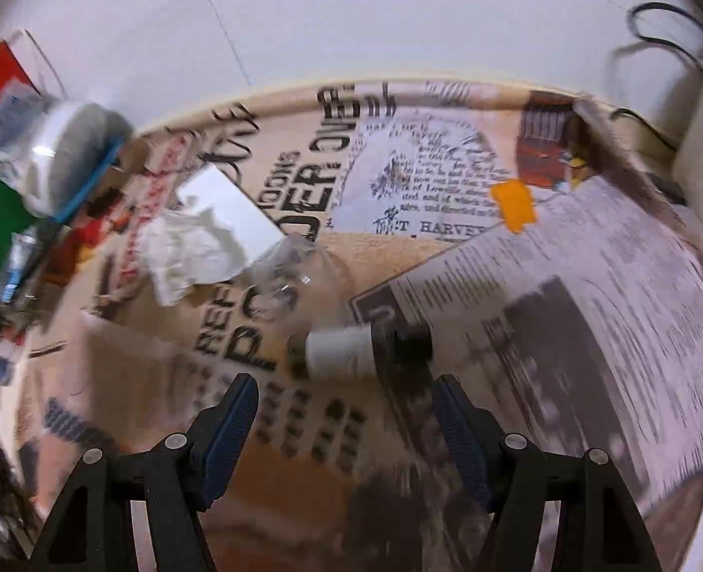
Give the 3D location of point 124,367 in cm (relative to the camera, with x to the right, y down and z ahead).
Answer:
(-19.3, 6.6, 20.2)

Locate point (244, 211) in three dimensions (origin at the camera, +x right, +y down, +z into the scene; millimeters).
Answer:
(-85, -60, 230)

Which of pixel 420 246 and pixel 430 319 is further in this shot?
pixel 420 246

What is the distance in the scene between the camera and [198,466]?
0.06 metres

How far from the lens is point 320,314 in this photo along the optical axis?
7.56 inches

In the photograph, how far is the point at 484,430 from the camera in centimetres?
7.6

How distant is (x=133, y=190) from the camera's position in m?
0.34

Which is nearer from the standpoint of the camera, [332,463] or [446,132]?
[332,463]

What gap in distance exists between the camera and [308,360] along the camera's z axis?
0.490 ft

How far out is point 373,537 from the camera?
4.81 inches

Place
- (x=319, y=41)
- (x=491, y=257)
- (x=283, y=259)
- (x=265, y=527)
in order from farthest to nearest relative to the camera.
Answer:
(x=319, y=41), (x=283, y=259), (x=491, y=257), (x=265, y=527)

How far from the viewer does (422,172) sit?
23.8 centimetres

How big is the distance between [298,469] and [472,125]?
12.78 inches

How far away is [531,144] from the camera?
238 millimetres

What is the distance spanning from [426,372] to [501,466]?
99 mm

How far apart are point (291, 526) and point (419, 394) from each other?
0.350ft

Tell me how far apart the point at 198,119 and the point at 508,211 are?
0.38 m
